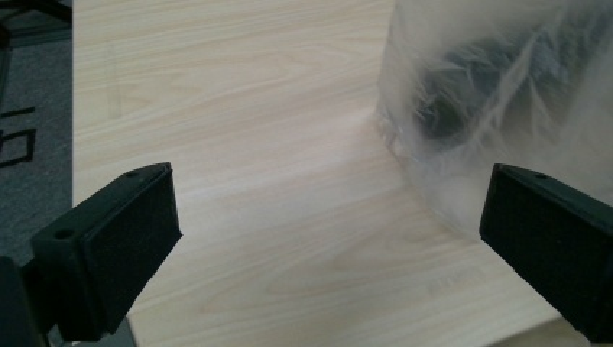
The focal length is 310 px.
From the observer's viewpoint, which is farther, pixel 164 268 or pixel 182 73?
pixel 182 73

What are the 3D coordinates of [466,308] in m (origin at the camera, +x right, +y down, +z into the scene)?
(0.097, 0.082, 0.189)

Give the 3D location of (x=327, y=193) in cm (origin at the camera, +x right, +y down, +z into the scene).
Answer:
(1.5, 1.4, 22.1)

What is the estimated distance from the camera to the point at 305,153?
0.769 feet

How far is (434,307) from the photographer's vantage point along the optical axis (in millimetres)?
188

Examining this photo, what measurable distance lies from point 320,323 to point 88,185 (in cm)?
18.2

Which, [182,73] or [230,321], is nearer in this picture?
[230,321]

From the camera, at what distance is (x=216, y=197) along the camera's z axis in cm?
21.7

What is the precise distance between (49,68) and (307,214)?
4.525 feet

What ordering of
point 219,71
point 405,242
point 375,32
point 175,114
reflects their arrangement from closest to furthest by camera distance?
point 405,242, point 175,114, point 219,71, point 375,32

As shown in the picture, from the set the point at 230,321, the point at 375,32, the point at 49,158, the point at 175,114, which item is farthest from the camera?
the point at 49,158

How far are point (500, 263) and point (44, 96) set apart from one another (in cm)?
139.5

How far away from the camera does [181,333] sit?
0.178m

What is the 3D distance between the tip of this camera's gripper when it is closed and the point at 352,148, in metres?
0.131

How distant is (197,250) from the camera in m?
0.200

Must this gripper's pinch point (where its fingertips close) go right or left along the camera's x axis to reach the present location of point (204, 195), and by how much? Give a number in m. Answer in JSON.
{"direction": "left", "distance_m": 0.081}

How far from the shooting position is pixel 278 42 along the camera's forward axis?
0.942 ft

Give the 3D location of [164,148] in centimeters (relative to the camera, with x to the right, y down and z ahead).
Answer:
(-10.7, -1.9, 23.4)

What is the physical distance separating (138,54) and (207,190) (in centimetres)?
15.3

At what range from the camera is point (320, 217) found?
213 millimetres

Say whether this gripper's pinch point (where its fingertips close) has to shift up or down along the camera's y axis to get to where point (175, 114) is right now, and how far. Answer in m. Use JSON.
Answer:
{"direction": "up", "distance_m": 0.049}

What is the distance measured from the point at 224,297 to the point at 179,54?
21.1cm

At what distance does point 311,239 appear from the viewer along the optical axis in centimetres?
20.6

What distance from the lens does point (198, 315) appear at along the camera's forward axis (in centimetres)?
18.3

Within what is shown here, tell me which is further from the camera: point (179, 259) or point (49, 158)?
point (49, 158)

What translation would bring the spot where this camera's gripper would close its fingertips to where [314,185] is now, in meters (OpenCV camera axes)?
(-0.004, 0.007, 0.112)

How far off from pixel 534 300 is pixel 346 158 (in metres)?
0.149
